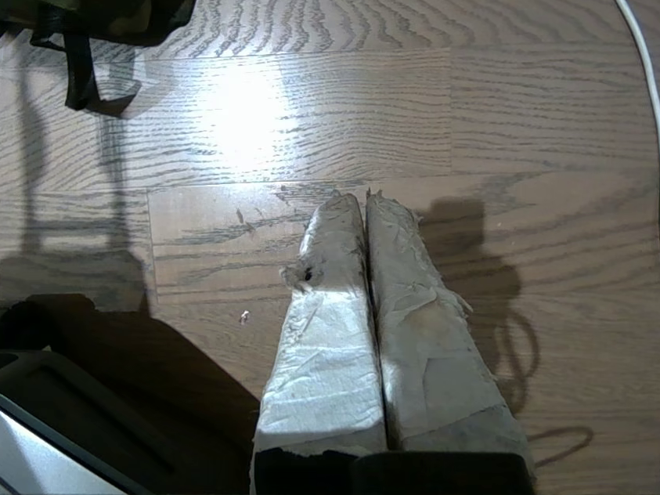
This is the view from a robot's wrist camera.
(1) Does the gap between the lens and point [13, 240] exceed 700 millimetres? Answer yes or no.
Solution: No
(2) distance from point [182, 370] to point [13, 240]? Roughly is fine. Write numbers in words.
Solution: Two hundred thirty-five millimetres
(3) Give the depth of point [238, 18] relative to the camera. Roughly is fine. Write numbers in words.
Solution: Five hundred eight millimetres
(4) What depth does the camera see point [605, 470] at? Roughly is fine. Write numbers in words.
Solution: Five hundred eighty-six millimetres
(5) How far away from the viewer does point [182, 370] sit? Roughly is fine. Write numbers in words.
Solution: Five hundred sixty-seven millimetres
